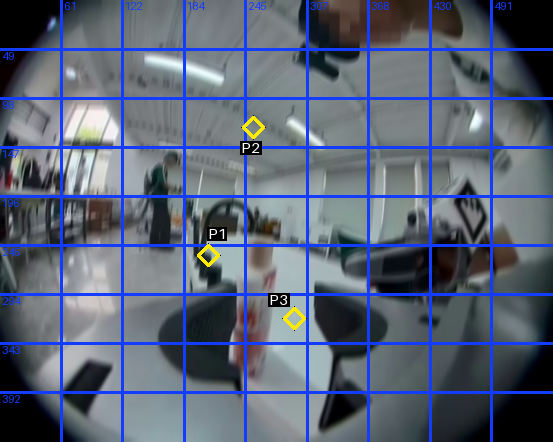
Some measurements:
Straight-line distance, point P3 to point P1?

0.35 meters

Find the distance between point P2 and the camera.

2.67 meters

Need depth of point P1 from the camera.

0.43 meters

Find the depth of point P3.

0.32 meters

